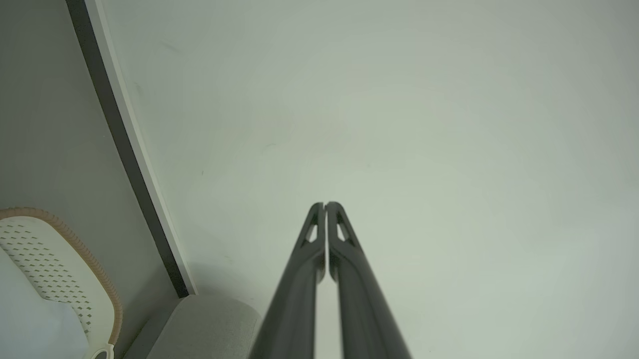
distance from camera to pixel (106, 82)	51 cm.
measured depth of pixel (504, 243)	70 cm.
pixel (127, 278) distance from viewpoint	62 cm.
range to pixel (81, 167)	49 cm.
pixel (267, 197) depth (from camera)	65 cm.
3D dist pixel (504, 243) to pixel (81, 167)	109 cm.
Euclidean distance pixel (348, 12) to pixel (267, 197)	45 cm.
